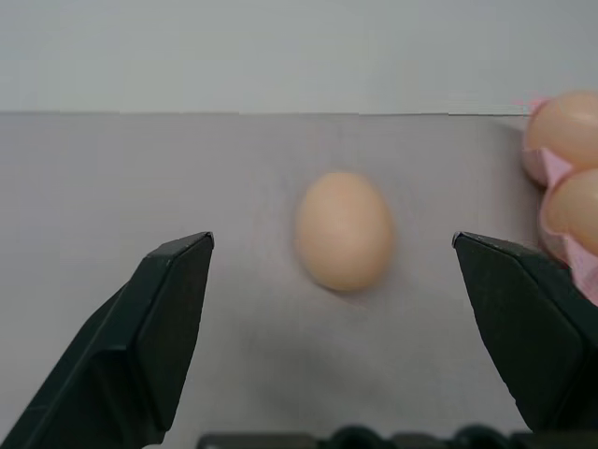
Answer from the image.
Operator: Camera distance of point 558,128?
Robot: approximately 17.0 cm
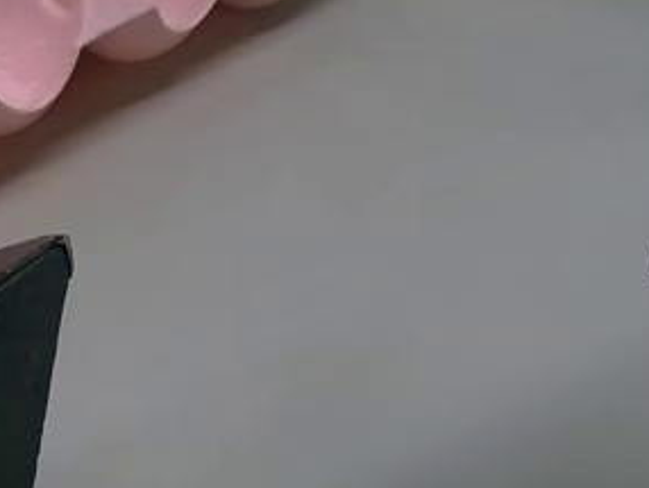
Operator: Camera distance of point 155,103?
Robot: approximately 22.7 cm
